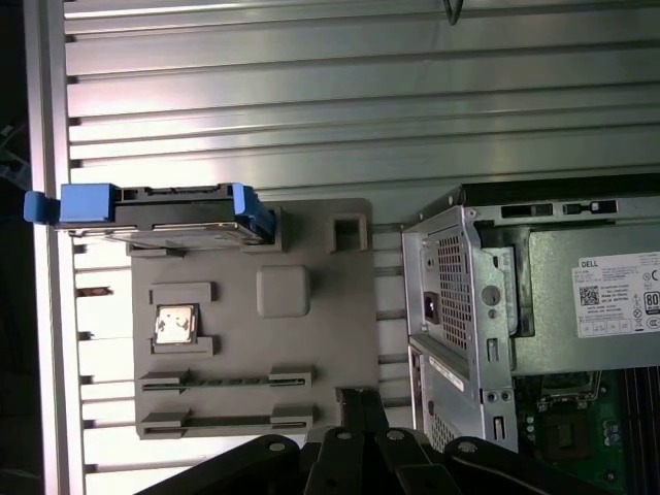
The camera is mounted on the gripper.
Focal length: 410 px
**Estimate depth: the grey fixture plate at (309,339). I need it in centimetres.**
36.6cm

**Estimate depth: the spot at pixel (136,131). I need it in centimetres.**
37.7cm

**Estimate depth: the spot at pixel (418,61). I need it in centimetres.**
38.3cm

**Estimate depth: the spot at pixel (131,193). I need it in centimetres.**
22.0cm

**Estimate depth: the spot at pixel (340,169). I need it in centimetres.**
37.8cm

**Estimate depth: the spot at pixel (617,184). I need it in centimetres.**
20.9cm

